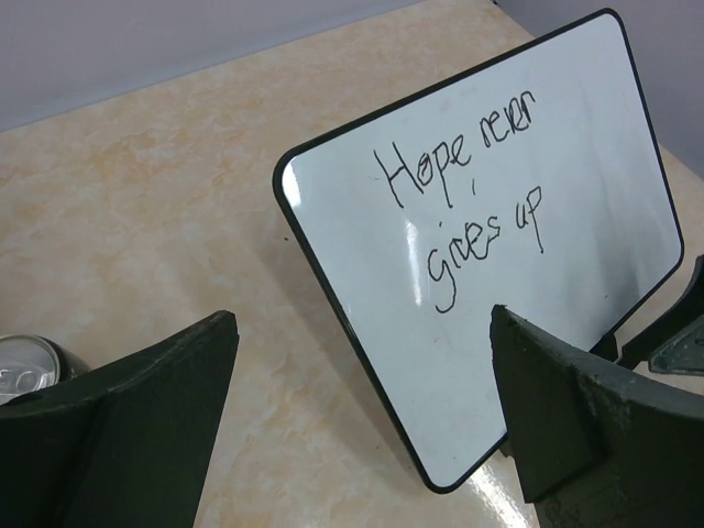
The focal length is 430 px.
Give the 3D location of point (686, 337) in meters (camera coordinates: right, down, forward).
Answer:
(0.244, 0.054, 0.315)

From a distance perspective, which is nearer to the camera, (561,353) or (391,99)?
(561,353)

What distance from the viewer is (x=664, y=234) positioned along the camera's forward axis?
48.4cm

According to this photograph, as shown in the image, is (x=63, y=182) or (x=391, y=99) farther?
(x=391, y=99)

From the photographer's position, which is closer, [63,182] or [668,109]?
[63,182]

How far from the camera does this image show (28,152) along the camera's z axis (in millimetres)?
475

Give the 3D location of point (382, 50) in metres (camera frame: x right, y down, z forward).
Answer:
(0.038, -0.328, 0.653)

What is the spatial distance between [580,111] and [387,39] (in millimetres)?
370

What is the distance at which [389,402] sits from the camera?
1.068ft

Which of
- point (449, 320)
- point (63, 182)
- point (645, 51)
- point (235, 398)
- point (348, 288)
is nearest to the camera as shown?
point (348, 288)

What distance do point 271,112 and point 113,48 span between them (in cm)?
19.2

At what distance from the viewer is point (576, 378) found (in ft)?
0.287

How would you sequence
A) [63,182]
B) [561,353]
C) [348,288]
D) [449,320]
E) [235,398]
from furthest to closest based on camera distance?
[63,182], [235,398], [449,320], [348,288], [561,353]

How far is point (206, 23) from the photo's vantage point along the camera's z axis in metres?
0.542

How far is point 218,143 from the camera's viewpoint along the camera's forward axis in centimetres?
52.1

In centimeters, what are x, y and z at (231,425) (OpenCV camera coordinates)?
(-11.1, 14.2, 37.8)

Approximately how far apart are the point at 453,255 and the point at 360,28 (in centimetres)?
49.0

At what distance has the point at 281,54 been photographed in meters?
0.611

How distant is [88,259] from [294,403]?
253 mm

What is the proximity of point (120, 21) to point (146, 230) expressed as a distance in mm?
244

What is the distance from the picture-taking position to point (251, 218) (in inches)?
18.82

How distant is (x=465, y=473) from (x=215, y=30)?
0.590 meters

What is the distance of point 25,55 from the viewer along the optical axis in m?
0.454
